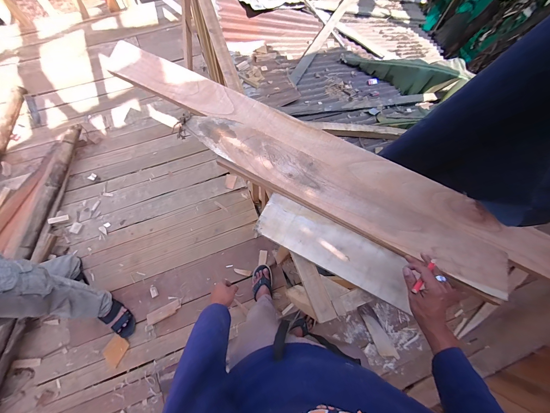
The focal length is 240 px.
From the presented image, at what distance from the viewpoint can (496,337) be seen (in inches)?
51.64

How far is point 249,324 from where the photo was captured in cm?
69.1

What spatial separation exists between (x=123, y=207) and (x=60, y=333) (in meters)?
0.709

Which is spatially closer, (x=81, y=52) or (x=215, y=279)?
(x=215, y=279)

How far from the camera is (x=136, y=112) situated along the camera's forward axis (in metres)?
1.608

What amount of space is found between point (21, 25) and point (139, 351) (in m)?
2.426

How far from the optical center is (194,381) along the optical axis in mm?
316

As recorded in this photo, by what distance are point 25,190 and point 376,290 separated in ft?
5.989

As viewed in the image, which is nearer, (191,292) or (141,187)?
(191,292)

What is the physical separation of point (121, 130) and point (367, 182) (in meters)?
1.618

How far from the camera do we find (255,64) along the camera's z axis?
235.0 centimetres

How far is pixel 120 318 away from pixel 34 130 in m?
1.366

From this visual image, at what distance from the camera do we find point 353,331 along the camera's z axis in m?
1.281

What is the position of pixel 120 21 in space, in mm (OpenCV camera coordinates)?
(-1179, -1407, 1820)

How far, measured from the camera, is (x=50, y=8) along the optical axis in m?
1.736

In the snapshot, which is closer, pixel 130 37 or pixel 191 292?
pixel 191 292

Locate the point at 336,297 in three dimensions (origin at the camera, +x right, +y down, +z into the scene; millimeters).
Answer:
(156, 231, 610)

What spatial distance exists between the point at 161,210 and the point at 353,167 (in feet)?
3.937

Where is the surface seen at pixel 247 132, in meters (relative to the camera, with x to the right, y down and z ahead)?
(-0.077, -0.207, 0.672)

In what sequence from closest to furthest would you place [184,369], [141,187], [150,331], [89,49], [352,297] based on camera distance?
[184,369] < [352,297] < [150,331] < [141,187] < [89,49]

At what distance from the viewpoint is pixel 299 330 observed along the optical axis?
4.016 feet

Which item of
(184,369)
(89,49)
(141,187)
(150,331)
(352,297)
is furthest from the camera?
(89,49)

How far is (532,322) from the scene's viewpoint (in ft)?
4.574
